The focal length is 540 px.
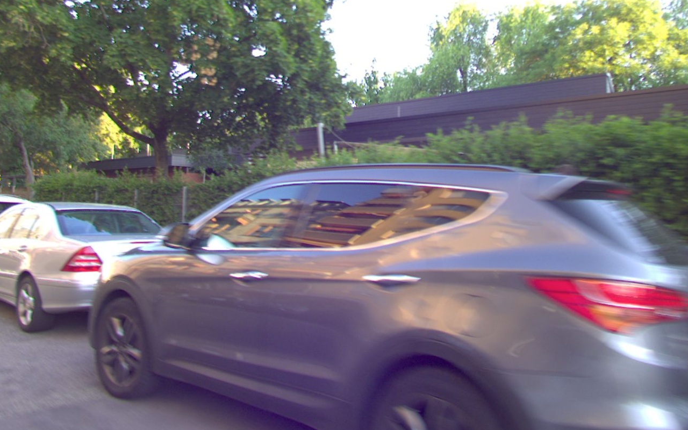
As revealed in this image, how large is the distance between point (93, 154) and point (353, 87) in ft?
70.5

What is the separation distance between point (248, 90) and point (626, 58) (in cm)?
2531

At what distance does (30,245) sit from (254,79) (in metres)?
6.19

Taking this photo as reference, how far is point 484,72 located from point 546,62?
46.8ft

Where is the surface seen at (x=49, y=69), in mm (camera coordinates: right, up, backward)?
(-8089, 3882, -14617)

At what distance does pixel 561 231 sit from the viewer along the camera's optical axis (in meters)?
2.26

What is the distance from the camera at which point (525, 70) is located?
3703cm

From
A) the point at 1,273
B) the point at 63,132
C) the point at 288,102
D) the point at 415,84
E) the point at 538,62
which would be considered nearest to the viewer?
the point at 1,273

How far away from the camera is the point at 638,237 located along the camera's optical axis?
226cm

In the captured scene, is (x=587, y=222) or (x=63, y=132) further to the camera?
(x=63, y=132)

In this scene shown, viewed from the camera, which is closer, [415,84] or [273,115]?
[273,115]

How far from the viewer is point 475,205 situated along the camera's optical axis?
8.24 feet

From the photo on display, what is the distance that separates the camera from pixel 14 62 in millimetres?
14121

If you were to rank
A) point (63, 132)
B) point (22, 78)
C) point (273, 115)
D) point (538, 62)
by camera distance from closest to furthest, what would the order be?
point (273, 115)
point (22, 78)
point (63, 132)
point (538, 62)

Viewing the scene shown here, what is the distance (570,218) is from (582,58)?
3257cm

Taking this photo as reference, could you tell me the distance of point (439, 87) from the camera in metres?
49.8

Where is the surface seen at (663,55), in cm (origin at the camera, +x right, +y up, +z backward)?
(1902, 925, -3108)

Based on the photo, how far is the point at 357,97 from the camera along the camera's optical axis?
12.4 m

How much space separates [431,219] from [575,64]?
3257cm

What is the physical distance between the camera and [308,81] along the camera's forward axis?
1211 cm

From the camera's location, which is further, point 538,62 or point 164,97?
point 538,62

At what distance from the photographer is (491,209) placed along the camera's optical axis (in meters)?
2.47

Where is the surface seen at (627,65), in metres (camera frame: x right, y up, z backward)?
(16.15, 8.26, -29.78)
